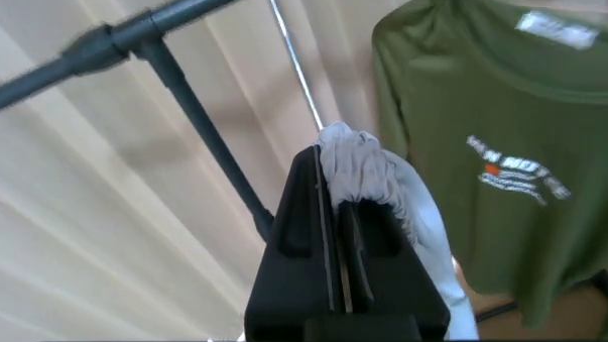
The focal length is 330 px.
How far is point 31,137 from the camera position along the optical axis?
531 millimetres

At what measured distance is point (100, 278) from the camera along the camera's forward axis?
2.582ft

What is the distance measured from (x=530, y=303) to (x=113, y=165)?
790mm

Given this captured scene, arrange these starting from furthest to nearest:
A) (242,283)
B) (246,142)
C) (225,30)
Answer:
(242,283), (246,142), (225,30)

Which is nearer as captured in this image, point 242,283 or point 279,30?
point 279,30

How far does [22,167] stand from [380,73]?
0.623 meters

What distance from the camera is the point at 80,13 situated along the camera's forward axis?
420mm

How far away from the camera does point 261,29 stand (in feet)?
1.582

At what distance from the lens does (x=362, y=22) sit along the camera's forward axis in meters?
0.511

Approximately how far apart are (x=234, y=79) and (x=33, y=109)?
31.4 cm

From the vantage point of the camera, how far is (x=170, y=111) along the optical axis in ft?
1.773

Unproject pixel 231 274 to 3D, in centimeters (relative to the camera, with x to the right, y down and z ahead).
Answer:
(-19.0, 27.4, 86.1)

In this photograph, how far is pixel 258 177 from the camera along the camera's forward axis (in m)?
0.666

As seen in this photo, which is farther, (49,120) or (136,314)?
(136,314)

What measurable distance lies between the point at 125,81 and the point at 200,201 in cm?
27.8

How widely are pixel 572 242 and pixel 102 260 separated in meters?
0.888

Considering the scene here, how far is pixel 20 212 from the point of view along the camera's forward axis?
620mm

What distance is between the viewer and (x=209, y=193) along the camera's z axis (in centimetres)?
66.4

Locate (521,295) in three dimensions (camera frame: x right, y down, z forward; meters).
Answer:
(0.398, 0.227, 0.591)

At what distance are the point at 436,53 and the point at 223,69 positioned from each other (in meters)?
0.312

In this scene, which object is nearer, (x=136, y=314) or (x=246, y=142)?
(x=246, y=142)

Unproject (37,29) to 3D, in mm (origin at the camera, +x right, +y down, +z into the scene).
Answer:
(-350, -186, 426)

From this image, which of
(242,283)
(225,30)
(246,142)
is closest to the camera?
(225,30)
